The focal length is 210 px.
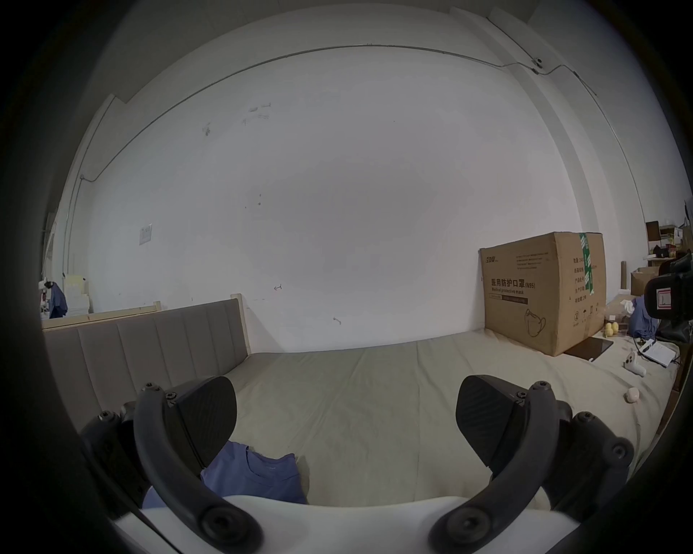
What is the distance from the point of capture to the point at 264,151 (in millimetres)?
1179

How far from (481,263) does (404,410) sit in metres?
1.023

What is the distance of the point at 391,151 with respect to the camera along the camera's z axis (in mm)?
1127

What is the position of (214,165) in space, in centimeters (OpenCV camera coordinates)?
(-101.4, -86.5, 120.4)

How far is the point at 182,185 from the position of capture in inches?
48.07

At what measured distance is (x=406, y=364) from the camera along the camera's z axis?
809 mm

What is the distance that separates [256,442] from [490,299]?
4.263 ft

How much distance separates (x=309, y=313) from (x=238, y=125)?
5.199 ft

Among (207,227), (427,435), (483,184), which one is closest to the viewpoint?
(427,435)

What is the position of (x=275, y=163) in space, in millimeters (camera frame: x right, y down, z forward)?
(-478, -759, 1174)

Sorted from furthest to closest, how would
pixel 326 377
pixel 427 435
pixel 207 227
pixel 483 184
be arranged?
pixel 207 227 → pixel 483 184 → pixel 326 377 → pixel 427 435

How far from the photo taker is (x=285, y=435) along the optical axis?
42.0 centimetres

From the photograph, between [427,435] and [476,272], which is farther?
[476,272]

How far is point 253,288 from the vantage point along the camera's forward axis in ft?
3.878

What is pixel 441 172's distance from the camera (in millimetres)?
1107

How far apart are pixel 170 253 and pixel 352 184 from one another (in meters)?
1.480

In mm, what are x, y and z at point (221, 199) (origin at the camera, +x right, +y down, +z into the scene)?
(-886, -550, 1198)

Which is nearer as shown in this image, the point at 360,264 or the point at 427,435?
the point at 427,435

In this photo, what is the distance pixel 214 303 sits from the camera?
2.983ft

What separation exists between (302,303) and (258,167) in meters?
0.965

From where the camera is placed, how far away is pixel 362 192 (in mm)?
1142

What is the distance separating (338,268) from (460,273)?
2.394 ft

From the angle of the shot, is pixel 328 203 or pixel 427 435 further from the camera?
pixel 328 203
